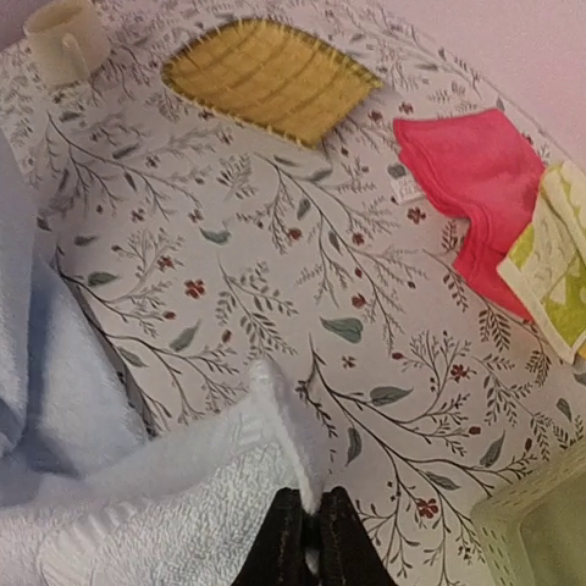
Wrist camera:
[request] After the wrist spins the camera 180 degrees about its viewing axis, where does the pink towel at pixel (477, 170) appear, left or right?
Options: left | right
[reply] left
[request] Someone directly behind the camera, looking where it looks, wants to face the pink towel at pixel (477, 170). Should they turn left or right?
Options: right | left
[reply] right
